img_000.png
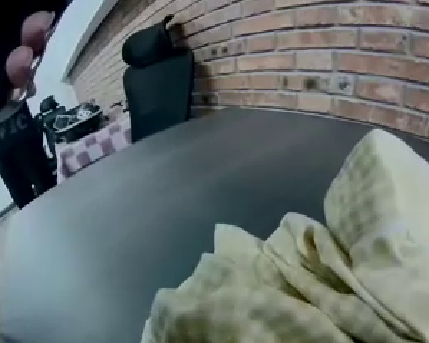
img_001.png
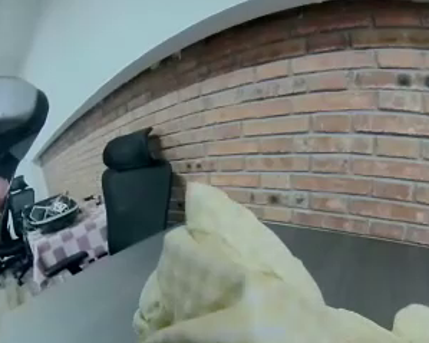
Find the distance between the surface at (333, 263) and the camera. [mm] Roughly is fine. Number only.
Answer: 407
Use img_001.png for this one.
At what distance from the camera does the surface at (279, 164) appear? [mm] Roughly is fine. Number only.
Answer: 680
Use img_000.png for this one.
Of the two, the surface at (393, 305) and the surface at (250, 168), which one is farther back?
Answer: surface at (250, 168)
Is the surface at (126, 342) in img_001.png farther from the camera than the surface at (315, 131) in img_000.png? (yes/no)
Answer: No.
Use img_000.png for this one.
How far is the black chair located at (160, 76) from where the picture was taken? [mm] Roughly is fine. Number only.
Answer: 935
